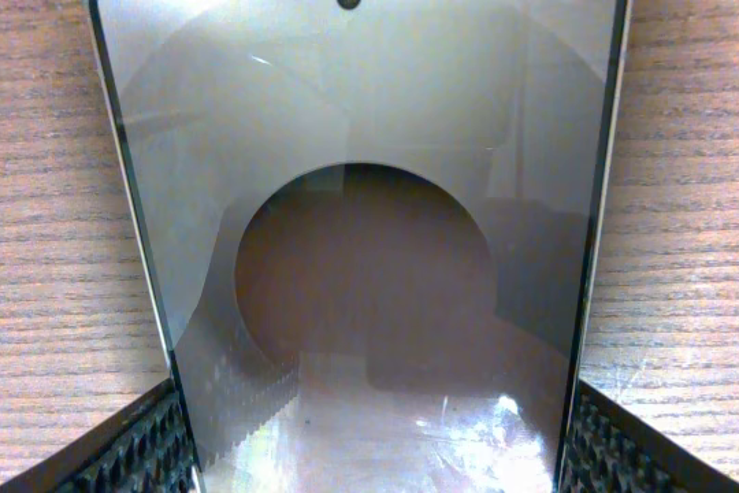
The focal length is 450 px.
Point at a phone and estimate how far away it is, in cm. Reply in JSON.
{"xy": [363, 138], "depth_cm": 7.6}
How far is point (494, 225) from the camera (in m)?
0.081
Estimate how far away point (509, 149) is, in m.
0.077
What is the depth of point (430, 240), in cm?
8.2
